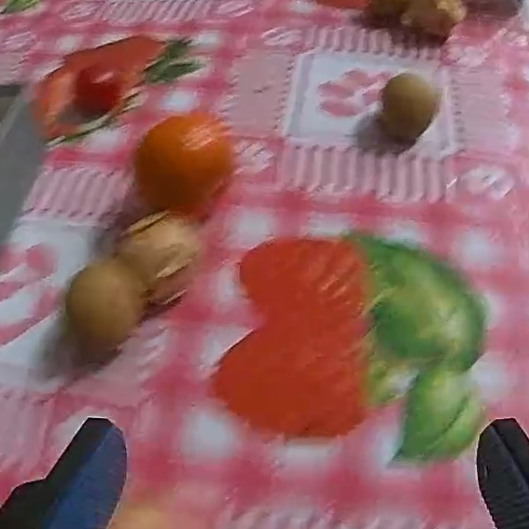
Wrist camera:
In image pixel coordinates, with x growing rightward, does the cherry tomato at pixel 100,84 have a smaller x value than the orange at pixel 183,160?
Yes
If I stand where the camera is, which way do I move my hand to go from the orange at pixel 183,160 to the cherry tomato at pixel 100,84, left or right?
Left
